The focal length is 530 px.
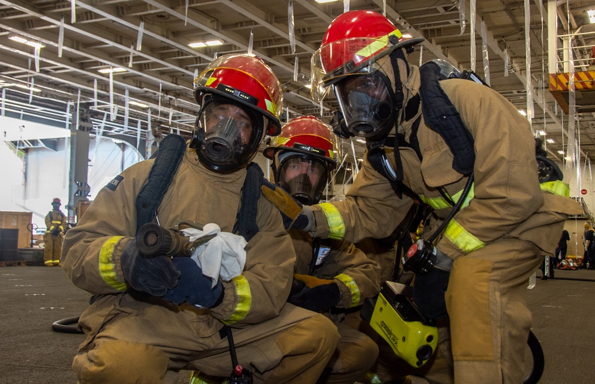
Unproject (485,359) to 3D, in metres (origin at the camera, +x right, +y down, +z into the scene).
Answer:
(0.59, 0.52, 1.65)

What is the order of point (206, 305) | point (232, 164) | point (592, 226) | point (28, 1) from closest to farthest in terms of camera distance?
point (206, 305), point (232, 164), point (28, 1), point (592, 226)

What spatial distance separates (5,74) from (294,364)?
44.6 ft

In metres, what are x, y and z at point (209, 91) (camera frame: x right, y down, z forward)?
(-0.35, -0.40, 2.12)

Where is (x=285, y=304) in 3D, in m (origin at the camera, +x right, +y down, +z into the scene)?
(-0.05, 0.45, 2.11)

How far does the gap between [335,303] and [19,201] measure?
19.4m

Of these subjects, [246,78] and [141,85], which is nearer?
[246,78]

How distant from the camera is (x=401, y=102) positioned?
2.07 metres

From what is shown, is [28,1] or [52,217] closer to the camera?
[28,1]

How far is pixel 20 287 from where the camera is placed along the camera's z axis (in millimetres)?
7156

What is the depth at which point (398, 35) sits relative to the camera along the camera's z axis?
7.12ft

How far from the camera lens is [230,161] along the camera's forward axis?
2.05 metres

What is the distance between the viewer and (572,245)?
2317 centimetres

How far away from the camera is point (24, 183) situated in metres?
19.3

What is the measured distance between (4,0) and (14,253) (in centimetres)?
647

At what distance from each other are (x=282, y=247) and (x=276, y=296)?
245 millimetres

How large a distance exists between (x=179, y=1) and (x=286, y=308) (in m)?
7.44

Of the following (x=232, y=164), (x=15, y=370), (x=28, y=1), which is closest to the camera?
(x=232, y=164)

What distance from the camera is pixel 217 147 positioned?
80.4 inches

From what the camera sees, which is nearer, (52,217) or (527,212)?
(527,212)

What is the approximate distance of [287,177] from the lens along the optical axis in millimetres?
3092

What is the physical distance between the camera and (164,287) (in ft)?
4.96

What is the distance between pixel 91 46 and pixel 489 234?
11.2m
